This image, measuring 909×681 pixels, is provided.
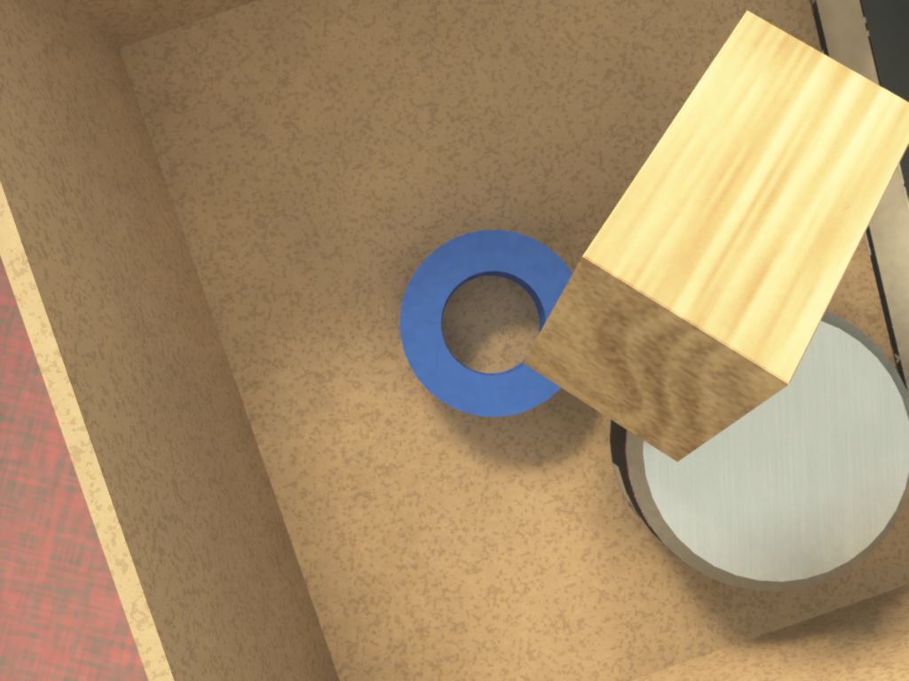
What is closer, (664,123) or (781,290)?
(781,290)

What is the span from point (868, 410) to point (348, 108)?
0.184 m

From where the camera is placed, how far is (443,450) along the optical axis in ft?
0.924

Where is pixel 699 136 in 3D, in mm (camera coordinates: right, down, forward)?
(54, -46, 192)

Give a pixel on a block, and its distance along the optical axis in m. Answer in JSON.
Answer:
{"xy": [726, 243], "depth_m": 0.181}

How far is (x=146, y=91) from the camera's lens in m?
0.282

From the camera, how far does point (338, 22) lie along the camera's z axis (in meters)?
0.282

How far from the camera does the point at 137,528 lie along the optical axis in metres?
0.172

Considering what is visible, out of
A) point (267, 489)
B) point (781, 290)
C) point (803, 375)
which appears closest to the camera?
point (781, 290)

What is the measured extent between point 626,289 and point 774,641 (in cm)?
15.9

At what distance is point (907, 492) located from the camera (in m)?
0.249

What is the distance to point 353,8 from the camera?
0.282 meters

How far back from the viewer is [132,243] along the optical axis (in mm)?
228

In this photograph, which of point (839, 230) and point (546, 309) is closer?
point (839, 230)

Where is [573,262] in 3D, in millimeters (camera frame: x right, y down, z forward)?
(39, -26, 282)

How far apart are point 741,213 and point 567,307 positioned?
42 millimetres

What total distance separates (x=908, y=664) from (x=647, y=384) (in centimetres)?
11.5

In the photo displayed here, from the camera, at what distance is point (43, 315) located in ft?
0.540
